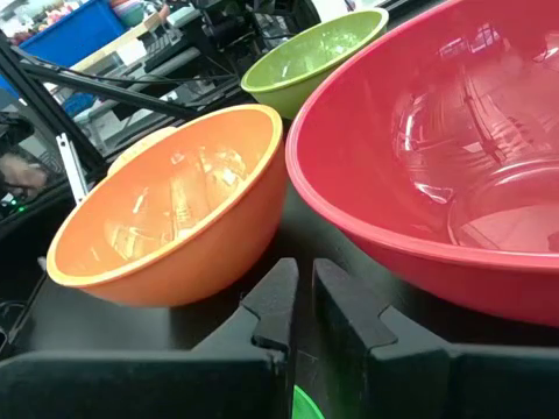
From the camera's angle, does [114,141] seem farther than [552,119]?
Yes

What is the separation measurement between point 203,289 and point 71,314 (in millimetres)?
227

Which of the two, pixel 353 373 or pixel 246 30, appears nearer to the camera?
pixel 353 373

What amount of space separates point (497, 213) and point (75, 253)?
328mm

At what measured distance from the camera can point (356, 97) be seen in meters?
0.277

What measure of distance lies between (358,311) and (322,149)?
0.176m

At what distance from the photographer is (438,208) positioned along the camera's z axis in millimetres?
270

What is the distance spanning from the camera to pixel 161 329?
1.066 ft

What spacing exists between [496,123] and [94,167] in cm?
63.6

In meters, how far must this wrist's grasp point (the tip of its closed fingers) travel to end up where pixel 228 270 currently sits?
0.172

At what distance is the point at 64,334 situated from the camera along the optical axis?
38.4 centimetres

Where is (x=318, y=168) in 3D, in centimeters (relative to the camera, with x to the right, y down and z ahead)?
(2.3, -2.4, 22.4)

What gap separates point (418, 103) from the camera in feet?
0.944

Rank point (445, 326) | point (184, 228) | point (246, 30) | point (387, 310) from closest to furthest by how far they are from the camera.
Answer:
point (387, 310), point (445, 326), point (184, 228), point (246, 30)

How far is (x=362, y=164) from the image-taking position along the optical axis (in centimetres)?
26.1

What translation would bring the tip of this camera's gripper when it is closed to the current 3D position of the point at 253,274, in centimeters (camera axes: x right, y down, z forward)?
(-2.9, 3.7, 21.9)

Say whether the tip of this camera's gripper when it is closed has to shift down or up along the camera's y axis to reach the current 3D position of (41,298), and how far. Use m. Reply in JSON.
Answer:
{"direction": "down", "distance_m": 0.095}

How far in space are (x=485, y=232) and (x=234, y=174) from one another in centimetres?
22.5

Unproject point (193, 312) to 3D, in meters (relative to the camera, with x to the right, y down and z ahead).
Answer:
(-0.075, 0.089, 0.324)

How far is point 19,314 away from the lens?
0.462m

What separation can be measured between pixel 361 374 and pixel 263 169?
0.197 m

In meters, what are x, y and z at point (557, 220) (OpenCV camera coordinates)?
(0.165, 0.007, 0.231)

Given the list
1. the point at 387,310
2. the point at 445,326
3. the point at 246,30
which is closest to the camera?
the point at 387,310

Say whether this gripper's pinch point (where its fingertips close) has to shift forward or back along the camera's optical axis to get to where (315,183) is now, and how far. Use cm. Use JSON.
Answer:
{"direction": "forward", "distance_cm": 9.3}

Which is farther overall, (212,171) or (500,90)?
(212,171)

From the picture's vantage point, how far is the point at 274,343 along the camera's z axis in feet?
0.205

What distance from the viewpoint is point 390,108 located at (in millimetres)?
285
